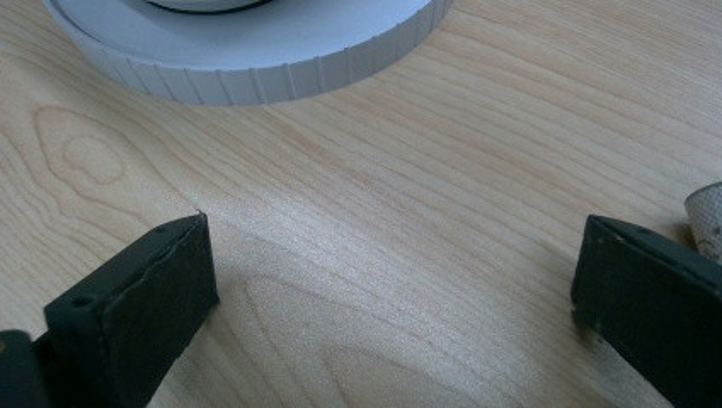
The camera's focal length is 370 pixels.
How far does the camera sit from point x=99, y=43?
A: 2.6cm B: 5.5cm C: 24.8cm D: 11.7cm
D: 11.7cm

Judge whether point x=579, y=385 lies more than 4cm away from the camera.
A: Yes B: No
A: Yes

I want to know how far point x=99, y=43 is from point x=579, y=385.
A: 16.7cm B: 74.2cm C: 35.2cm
A: 16.7cm

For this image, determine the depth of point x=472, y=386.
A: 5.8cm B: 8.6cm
B: 8.6cm

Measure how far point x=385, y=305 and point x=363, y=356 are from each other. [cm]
1.3cm

